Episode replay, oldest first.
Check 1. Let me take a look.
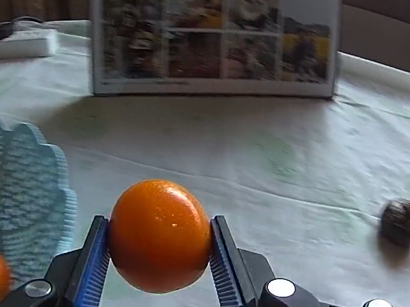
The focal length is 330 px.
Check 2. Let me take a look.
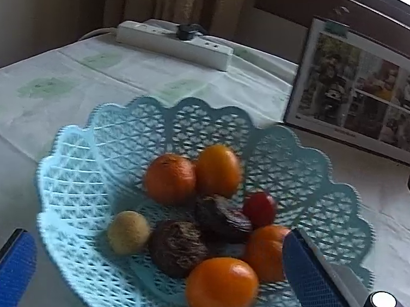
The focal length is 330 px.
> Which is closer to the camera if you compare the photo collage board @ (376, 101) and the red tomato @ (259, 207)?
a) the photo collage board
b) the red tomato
b)
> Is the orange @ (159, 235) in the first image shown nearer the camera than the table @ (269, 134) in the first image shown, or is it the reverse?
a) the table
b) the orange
b)
